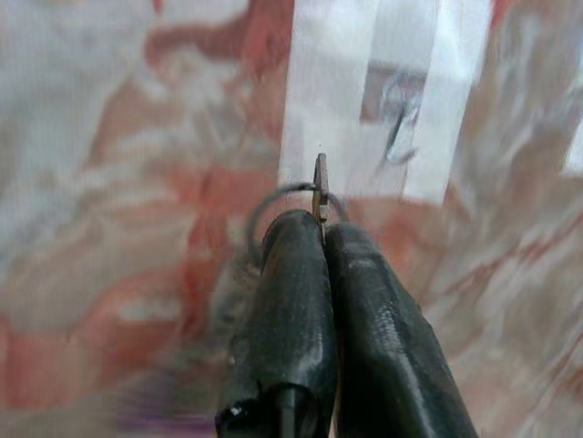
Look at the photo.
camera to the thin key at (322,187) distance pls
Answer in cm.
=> 12.4
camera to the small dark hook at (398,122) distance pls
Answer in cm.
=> 15.9
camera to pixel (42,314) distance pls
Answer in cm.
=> 11.6
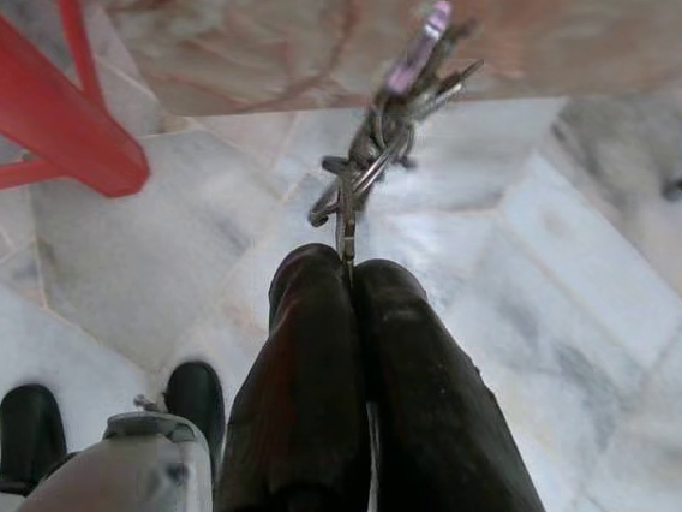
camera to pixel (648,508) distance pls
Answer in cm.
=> 68.7
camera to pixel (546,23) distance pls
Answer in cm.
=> 32.6
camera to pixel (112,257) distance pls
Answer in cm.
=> 63.9
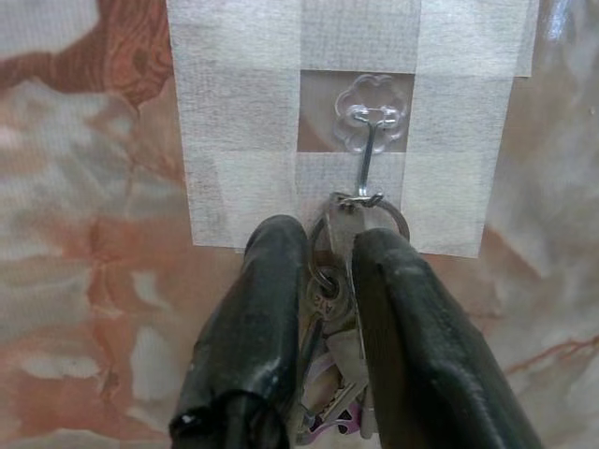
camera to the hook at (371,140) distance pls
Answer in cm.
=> 11.6
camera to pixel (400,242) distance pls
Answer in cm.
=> 8.6
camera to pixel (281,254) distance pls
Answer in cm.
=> 8.0
